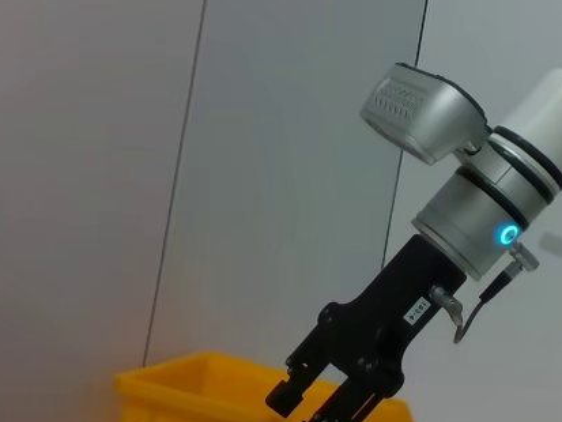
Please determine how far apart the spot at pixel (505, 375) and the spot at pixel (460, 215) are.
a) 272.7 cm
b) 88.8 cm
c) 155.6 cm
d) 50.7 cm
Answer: d) 50.7 cm
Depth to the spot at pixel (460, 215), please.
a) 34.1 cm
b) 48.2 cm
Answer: b) 48.2 cm
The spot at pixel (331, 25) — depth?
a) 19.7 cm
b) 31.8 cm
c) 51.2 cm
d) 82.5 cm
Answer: d) 82.5 cm
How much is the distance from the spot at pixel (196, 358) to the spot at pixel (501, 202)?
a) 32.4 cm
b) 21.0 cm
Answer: a) 32.4 cm
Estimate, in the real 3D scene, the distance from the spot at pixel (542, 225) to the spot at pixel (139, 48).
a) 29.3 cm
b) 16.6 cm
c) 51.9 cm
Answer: c) 51.9 cm
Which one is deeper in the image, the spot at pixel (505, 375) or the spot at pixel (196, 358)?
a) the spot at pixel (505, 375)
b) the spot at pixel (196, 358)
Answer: a) the spot at pixel (505, 375)
